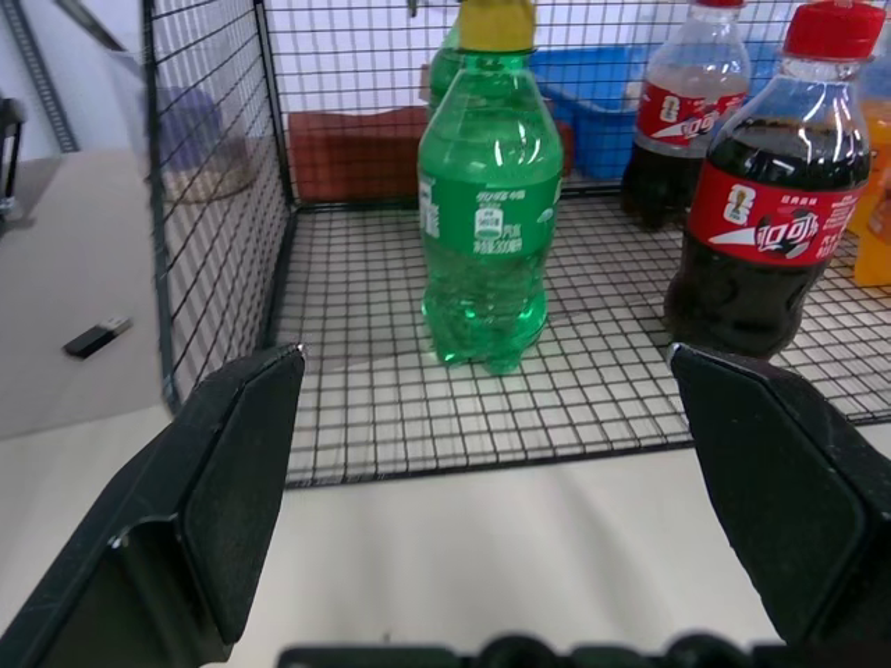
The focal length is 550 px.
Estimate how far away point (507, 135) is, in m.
0.215
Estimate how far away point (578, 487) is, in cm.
23.3
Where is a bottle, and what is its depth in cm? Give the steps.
Location: (787, 163)
Endpoints: (712, 146), (854, 206)
Apparent span = √((854 - 712)² + (206 - 146)²) = 154 px
True span ≈ 6.0 cm
Distance from the camera = focal length × true span / apparent span = 550 × 6.0 / 154 = 21.4 cm
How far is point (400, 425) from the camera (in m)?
0.260
